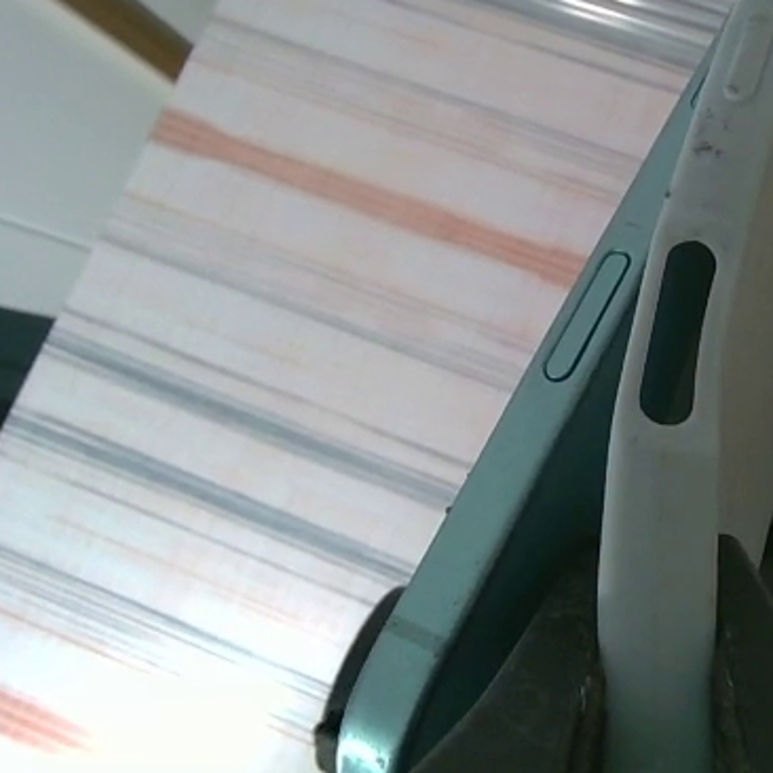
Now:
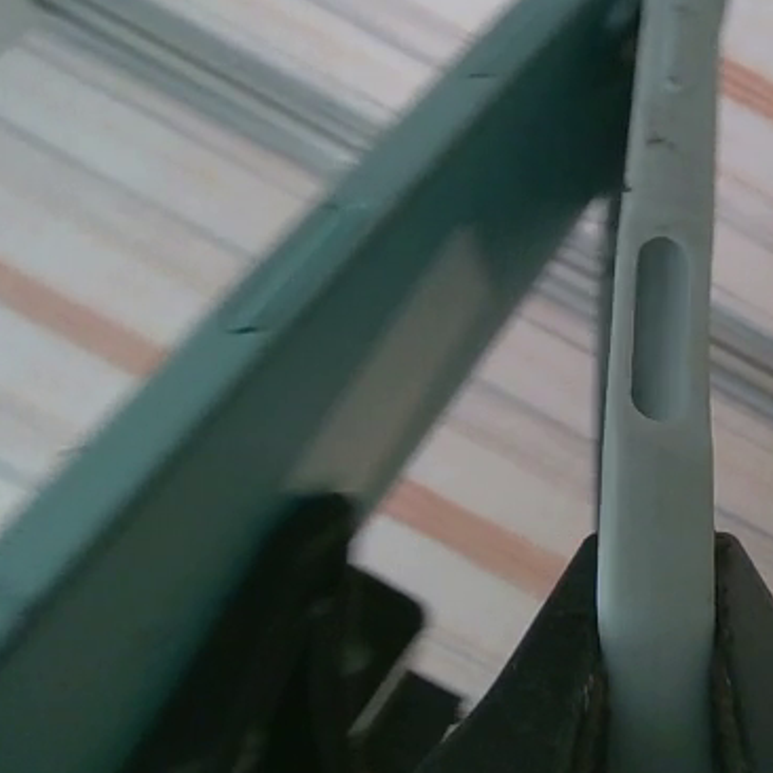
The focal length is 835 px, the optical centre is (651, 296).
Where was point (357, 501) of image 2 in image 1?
moved
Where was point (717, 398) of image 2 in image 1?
out of view
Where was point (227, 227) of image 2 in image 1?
[459, 84]
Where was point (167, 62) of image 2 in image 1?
out of view
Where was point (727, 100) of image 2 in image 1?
out of view
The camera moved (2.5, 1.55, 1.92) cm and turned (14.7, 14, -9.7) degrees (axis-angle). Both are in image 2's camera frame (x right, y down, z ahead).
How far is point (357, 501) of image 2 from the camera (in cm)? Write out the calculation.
In image 1: it moved, so can't triangulate
Depth by eye ≈ 13.1 cm
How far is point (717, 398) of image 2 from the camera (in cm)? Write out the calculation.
In image 1: out of view, so can't triangulate
Depth by eye ≈ 77.8 cm
